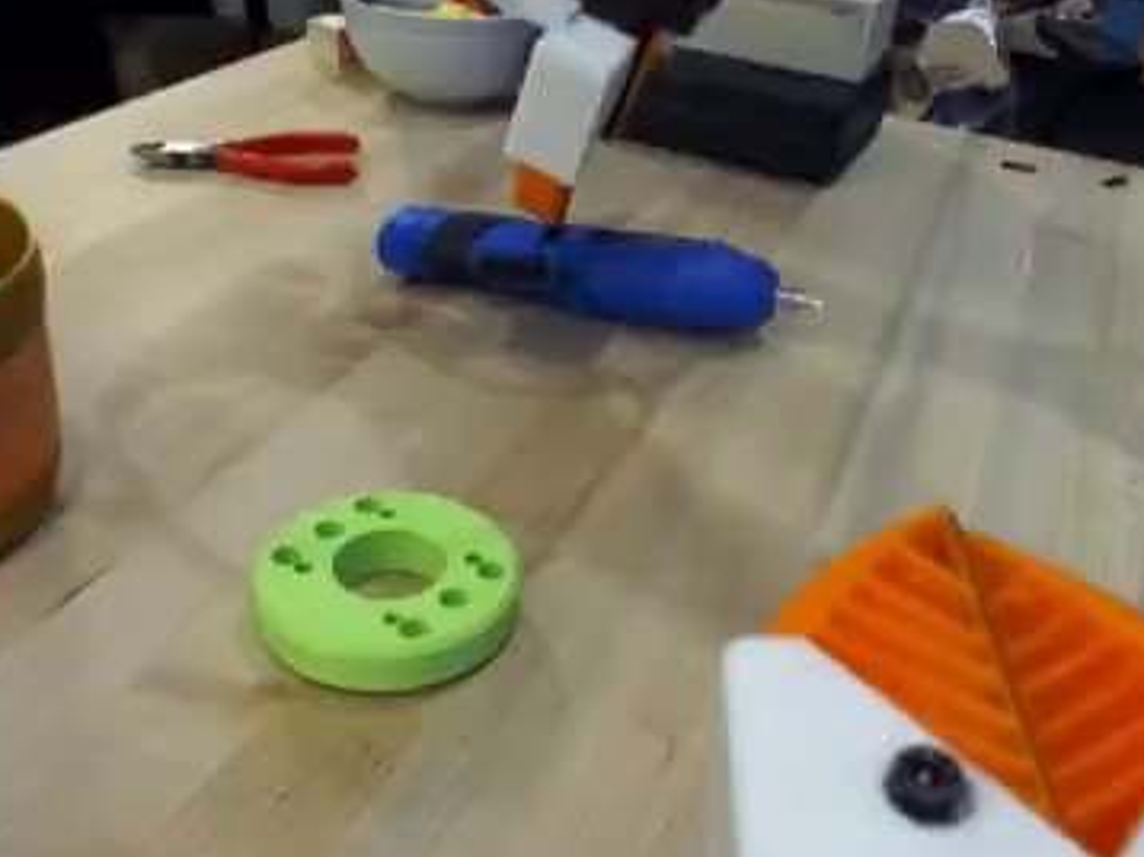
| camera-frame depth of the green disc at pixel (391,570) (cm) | 42.0 |
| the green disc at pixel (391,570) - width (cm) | 8.6 |
